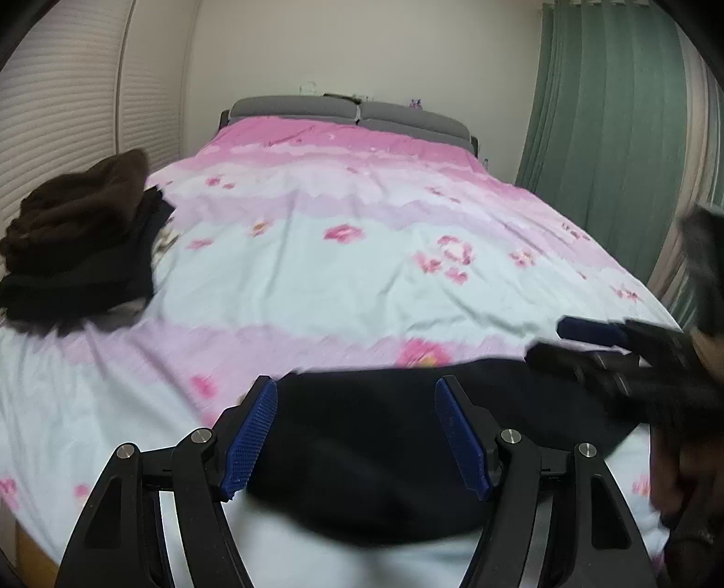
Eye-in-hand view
Is it the bedspread at pixel [341, 270] or the grey headboard at pixel [350, 110] that's farther from the camera?
The grey headboard.

From this vantage point, how far off is the spot at pixel [315, 131]?
137 cm.

The spot at pixel [460, 100] or the spot at pixel [181, 97]: which one is nearer the camera?
The spot at pixel [181, 97].

Now find how far the bedspread at pixel [341, 270] is from the grey headboard at pixel [350, 110].
189 cm.

camera to the spot at pixel [177, 159] longer than camera to the spot at pixel [238, 134]? (Y/N)
Y.

